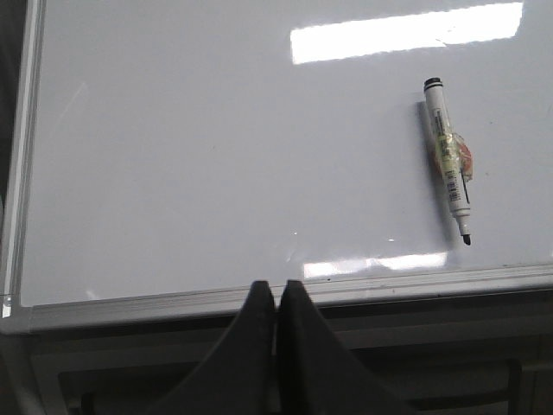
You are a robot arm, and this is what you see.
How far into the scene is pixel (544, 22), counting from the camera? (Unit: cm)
Close to 39.5 centimeters.
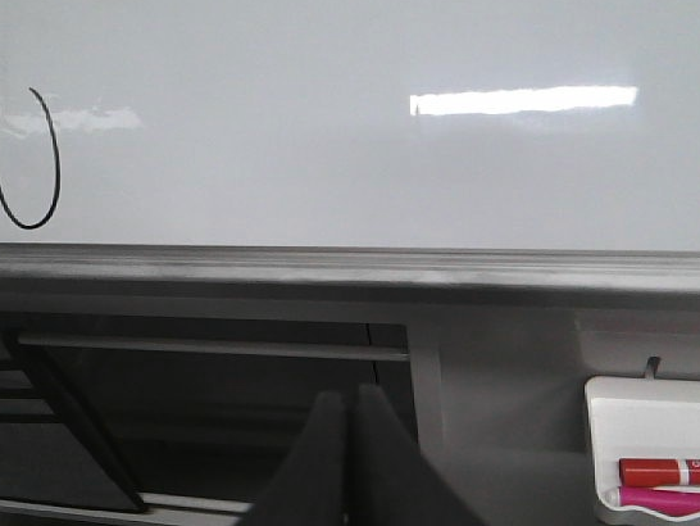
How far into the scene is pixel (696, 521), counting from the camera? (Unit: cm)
Close to 34.8 centimeters.
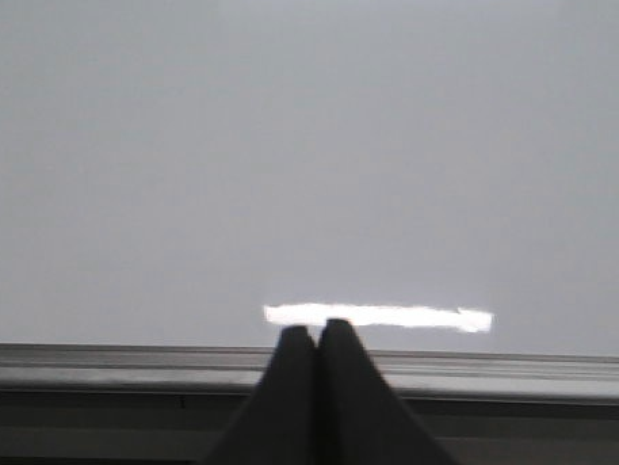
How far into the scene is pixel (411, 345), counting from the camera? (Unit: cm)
Close to 32.4 centimeters.
